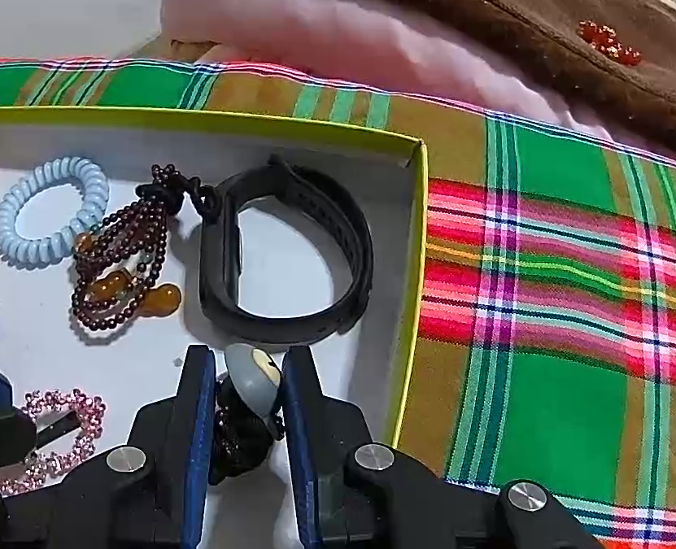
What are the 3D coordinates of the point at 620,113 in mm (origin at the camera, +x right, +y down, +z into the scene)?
(178, -92, 262)

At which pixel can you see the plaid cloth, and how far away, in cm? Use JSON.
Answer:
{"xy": [614, 310], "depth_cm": 15.6}

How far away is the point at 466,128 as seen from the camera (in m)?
0.20

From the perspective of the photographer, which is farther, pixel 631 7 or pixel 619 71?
pixel 631 7

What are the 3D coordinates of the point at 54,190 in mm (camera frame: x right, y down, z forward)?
(-120, -35, 187)

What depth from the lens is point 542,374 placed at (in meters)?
0.14

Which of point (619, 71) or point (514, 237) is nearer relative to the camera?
point (514, 237)

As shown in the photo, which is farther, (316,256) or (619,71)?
(619,71)

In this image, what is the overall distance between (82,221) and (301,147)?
86 millimetres

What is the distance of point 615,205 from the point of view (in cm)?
18.0

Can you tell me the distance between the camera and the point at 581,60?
10.58 inches

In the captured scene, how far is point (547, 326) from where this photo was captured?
0.503ft

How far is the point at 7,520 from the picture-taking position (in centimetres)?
5.9

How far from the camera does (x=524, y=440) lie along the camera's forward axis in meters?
0.13

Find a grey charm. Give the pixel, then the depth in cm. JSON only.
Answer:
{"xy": [252, 383], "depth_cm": 10.7}

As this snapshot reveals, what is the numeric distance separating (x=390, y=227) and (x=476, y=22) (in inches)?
7.53

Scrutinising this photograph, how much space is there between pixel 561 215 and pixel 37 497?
183 millimetres

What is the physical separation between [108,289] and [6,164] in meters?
0.11

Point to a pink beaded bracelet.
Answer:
(73,420)

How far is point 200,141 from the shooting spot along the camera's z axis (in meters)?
0.17
